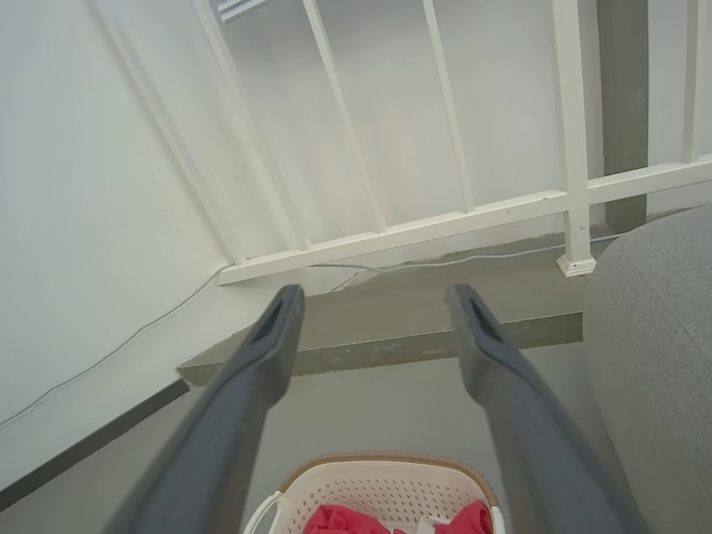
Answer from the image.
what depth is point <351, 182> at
40.7 inches.
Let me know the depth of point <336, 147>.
39.0 inches.
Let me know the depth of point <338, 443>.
26.9 inches.
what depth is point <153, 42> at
30.5 inches.
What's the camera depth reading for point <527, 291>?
29.9 inches.
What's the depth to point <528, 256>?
34.3 inches.
